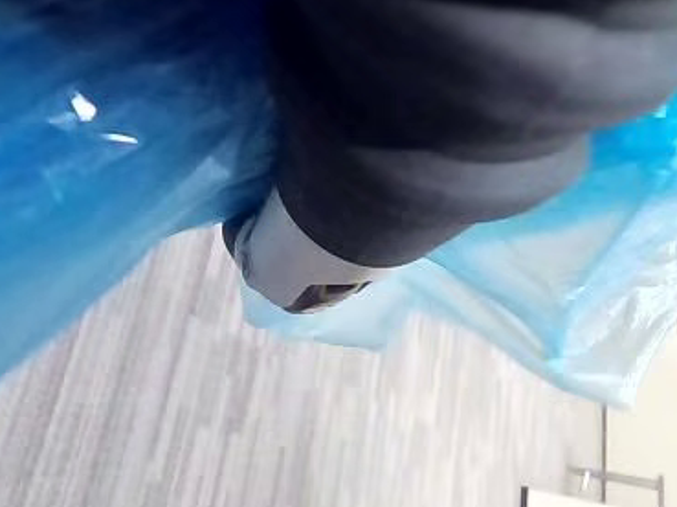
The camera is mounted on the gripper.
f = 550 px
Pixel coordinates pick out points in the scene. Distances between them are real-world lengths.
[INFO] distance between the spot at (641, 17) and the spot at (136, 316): 84.1 centimetres.
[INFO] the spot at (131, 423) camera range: 82.9 centimetres.
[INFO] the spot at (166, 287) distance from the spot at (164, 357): 11.0 centimetres.
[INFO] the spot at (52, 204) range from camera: 9.4 centimetres.
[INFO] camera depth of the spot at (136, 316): 82.2 centimetres.
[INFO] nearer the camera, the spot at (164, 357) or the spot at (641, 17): The spot at (641, 17).
